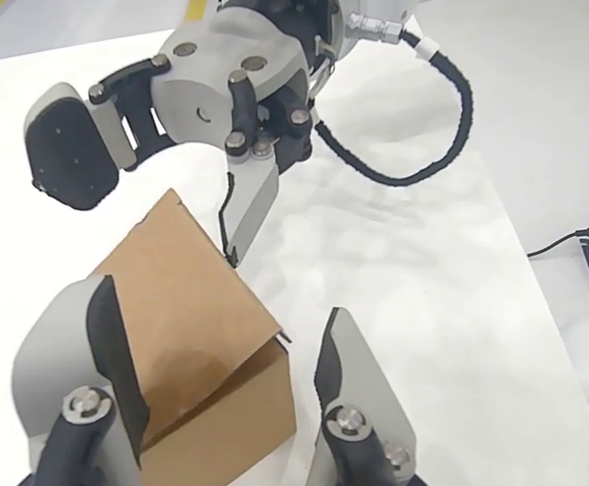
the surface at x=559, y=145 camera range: 1.41 metres.
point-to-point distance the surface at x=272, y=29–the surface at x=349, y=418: 0.18 metres.
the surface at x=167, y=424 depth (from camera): 0.13 metres.
